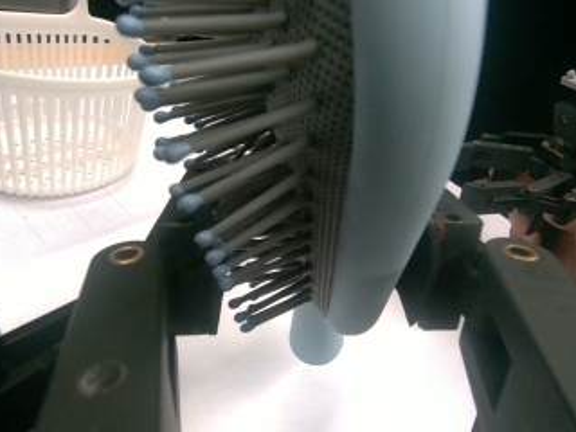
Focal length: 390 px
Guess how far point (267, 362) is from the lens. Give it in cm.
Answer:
24.0
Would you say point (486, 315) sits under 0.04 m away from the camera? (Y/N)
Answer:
N
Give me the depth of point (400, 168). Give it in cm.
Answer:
5.8
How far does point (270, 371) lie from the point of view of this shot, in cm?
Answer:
23.7
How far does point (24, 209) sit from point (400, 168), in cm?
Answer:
27.8
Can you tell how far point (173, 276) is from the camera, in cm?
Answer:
8.4
